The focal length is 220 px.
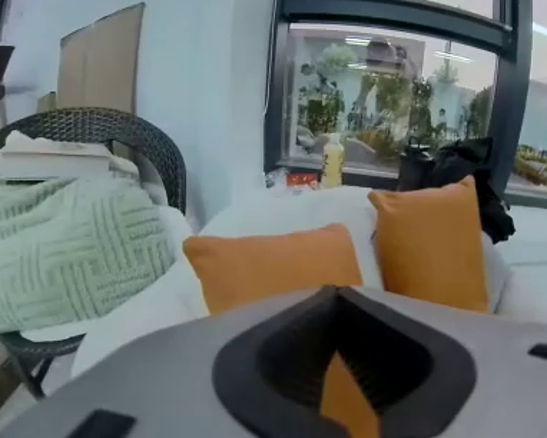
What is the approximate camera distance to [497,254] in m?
0.313

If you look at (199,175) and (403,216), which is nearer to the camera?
(403,216)

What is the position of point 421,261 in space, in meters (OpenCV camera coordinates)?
(0.202, 0.067, 0.258)

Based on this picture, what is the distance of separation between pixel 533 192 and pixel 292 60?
4.108 ft

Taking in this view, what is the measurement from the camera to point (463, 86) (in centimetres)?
52.4

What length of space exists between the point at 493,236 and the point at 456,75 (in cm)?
66.1

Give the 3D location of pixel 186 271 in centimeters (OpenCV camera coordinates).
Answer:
(-11.8, 7.2, 30.2)

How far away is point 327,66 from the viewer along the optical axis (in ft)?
2.286

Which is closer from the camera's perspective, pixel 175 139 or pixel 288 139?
pixel 175 139

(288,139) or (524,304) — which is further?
(288,139)

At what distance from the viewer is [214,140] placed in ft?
1.857

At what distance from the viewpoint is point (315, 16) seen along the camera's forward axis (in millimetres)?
565

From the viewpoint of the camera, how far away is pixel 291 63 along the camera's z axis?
0.736 meters

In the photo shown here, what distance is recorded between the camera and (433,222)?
0.253m

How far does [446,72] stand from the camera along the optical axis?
0.528 m

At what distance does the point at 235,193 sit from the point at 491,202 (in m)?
0.697

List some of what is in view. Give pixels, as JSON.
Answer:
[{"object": "folded green blanket", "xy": [57, 244]}]

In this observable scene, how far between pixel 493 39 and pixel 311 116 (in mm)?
797
